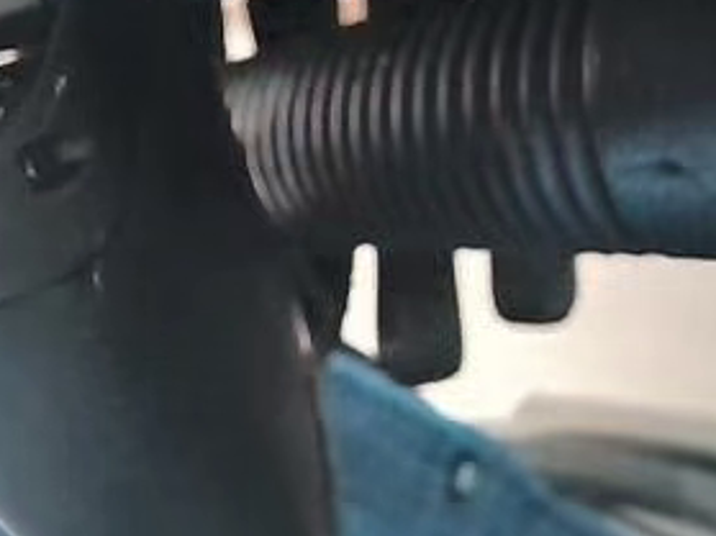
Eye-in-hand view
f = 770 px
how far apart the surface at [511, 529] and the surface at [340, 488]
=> ~7.1 cm
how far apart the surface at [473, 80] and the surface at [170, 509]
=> ~5.3 cm
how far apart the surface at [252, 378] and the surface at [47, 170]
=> ~3.2 cm
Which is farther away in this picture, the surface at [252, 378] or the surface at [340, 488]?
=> the surface at [340, 488]
